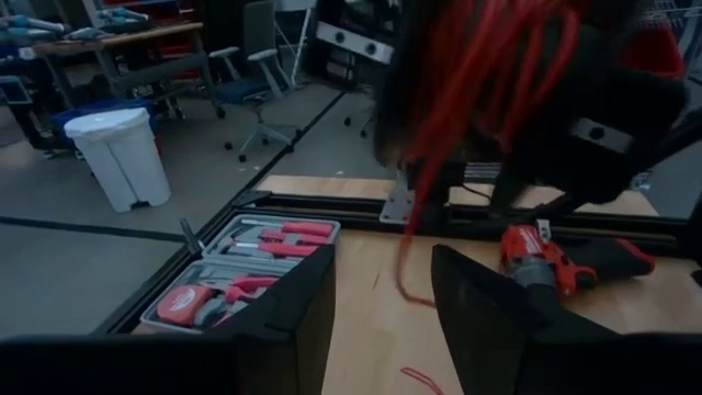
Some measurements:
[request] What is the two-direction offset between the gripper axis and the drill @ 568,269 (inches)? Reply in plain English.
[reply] The sideways and vertical offset from the gripper's axis to the drill @ 568,269 is 9.9 inches to the right and 6.7 inches down.
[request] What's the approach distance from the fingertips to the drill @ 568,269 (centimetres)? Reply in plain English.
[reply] The drill @ 568,269 lies ahead of the gripper tips, along the gripper axis, by 28.1 centimetres.
